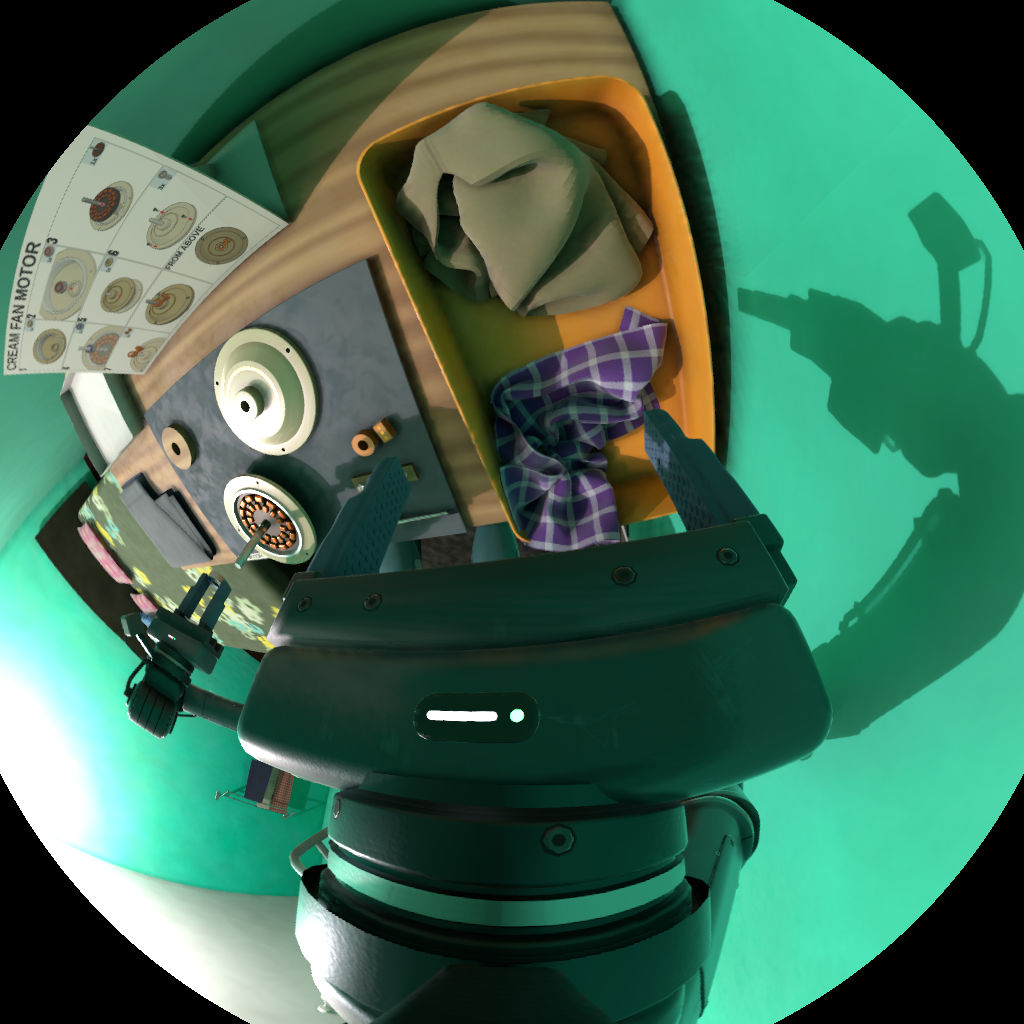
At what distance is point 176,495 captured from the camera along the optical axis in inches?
19.98

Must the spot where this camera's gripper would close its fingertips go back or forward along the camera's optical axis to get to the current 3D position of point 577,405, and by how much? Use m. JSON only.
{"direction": "forward", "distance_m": 0.209}

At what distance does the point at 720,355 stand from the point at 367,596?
398 millimetres

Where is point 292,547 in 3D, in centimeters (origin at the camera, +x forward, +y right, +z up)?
(51.4, -37.9, -6.1)

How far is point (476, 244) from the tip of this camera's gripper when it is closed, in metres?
0.221

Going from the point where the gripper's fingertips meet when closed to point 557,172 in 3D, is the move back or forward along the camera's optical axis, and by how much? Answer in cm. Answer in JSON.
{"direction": "forward", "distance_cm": 1.9}

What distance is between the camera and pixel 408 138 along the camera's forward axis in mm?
163

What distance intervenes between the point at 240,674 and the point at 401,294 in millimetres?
3632

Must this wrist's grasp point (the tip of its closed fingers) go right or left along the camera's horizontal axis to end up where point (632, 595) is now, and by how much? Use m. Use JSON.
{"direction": "right", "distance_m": 0.017}

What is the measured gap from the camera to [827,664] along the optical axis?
175 mm

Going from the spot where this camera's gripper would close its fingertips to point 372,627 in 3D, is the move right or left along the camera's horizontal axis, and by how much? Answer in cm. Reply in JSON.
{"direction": "left", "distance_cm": 3.1}

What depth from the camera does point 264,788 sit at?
1.898 metres

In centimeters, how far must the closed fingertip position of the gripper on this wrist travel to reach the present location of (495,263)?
21.3

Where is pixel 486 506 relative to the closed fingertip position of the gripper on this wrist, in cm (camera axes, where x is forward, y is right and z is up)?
(35.2, -4.0, -1.9)

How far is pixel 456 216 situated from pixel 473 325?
4.87 inches

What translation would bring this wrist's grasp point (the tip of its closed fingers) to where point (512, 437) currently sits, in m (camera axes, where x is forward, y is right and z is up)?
(0.250, -0.003, 0.060)

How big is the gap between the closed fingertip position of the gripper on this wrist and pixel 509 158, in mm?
221

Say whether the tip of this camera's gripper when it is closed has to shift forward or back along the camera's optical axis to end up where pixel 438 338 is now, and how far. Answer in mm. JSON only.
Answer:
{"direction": "forward", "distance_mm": 141}

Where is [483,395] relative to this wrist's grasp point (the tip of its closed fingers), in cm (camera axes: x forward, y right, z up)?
(24.0, -3.7, 10.9)

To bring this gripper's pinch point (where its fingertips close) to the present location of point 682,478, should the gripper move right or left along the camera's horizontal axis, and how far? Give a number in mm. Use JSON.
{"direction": "right", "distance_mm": 51}
